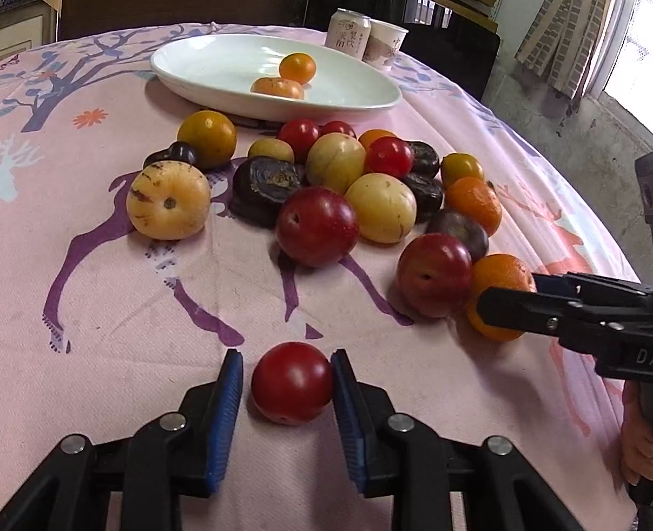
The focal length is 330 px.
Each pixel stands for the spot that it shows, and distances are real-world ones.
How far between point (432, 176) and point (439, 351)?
154mm

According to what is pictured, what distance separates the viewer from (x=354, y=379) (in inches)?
3.95

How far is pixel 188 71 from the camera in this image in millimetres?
288

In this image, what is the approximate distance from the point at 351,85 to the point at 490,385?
0.346m

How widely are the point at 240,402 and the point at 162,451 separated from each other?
55 millimetres

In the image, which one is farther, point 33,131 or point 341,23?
point 341,23

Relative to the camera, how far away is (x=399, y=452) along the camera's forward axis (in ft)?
0.234

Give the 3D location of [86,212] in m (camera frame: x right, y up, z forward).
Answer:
(-0.133, 0.032, 0.150)

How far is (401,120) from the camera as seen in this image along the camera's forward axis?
0.347m

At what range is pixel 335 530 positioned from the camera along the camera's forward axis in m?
0.091

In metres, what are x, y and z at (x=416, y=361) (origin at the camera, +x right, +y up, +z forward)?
(0.043, -0.045, 0.150)

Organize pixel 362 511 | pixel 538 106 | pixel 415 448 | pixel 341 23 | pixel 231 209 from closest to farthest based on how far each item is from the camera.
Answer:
1. pixel 415 448
2. pixel 362 511
3. pixel 231 209
4. pixel 341 23
5. pixel 538 106

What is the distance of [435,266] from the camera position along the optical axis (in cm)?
14.9

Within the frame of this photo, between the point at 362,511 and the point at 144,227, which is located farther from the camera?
the point at 144,227

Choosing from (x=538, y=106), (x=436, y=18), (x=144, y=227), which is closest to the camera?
(x=144, y=227)

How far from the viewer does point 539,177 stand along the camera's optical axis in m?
0.360

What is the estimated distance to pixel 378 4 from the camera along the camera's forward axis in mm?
2113

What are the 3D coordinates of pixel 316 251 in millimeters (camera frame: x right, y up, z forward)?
(-4, 6, 150)

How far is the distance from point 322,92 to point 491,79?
1588 millimetres

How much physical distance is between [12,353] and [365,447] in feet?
0.470

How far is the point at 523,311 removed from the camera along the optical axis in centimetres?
13.5

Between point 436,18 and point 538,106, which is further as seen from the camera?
point 436,18

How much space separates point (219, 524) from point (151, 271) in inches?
4.47
